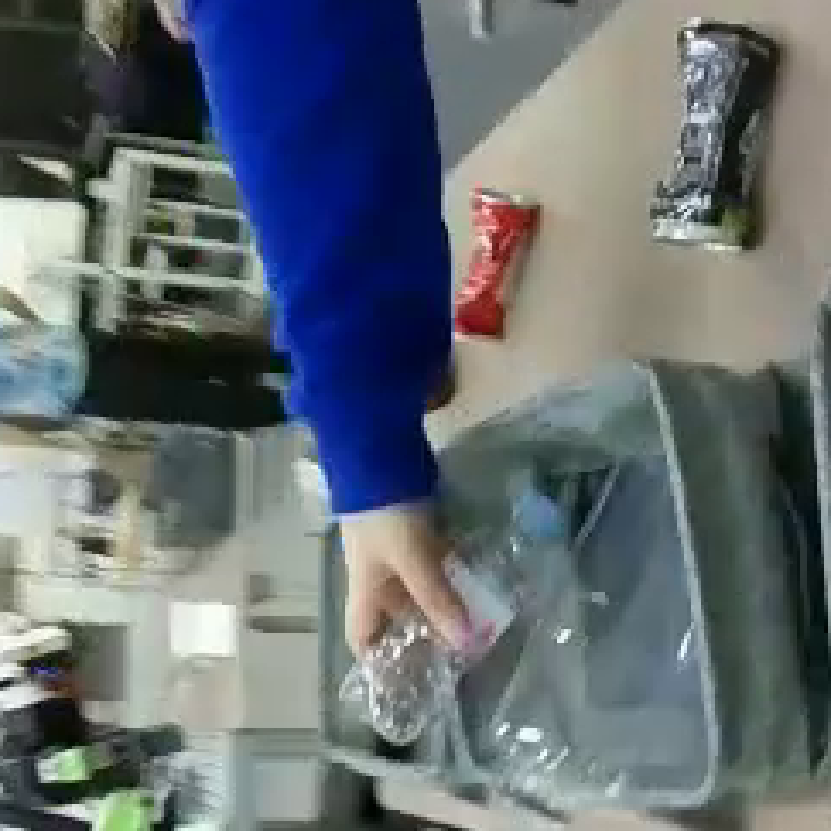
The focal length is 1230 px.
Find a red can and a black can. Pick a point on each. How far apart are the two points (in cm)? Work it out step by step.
Red can: pixel (507, 220), depth ≈ 95.0 cm
Black can: pixel (730, 66), depth ≈ 65.7 cm
Offset in the image plane ≈ 12.4 cm
Depth offset = 95.0 − 65.7 = 29.3 cm
Distance = √(offset in the image plane² + depth offset²) = √(12.4² + 29.3²) = 31.8 cm
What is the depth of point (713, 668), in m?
0.556
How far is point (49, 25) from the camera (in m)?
5.442
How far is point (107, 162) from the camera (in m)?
5.334
